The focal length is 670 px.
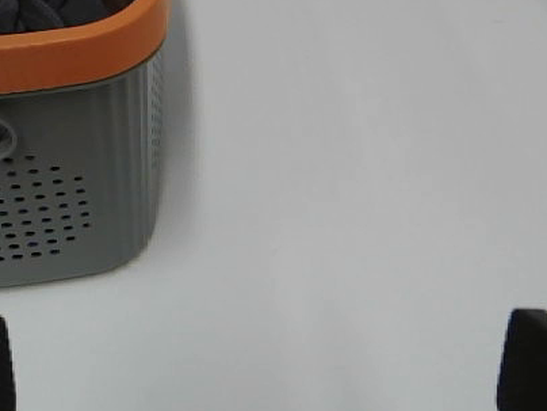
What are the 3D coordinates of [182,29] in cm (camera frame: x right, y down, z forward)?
(-8.5, -16.3, 61.2)

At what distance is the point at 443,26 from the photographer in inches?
25.68

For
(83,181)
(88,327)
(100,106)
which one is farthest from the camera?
(88,327)

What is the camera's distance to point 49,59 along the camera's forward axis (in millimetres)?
276

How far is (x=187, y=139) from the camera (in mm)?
519

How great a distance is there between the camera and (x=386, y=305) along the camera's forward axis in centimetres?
43.7

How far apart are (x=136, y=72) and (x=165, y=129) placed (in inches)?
8.31

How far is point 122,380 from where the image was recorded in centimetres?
38.7

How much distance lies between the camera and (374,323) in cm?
42.7

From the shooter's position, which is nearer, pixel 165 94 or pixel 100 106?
pixel 100 106

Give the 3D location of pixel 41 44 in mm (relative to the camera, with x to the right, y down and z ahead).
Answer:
(-95, -66, 270)

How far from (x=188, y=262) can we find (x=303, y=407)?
0.121 meters

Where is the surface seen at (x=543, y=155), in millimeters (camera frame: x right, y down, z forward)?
(216, -40, 542)

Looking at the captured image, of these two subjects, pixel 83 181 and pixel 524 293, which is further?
pixel 524 293

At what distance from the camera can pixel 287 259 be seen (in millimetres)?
453

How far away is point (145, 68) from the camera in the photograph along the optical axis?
32.8 cm

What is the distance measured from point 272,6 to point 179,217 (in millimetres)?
281

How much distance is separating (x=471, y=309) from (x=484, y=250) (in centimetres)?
5.3

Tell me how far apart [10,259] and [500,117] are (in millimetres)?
403

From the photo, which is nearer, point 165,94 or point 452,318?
point 452,318

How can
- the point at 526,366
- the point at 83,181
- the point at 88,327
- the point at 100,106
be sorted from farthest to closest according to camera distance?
the point at 88,327, the point at 83,181, the point at 100,106, the point at 526,366

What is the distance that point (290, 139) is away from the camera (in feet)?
1.738

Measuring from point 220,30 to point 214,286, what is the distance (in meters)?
0.282
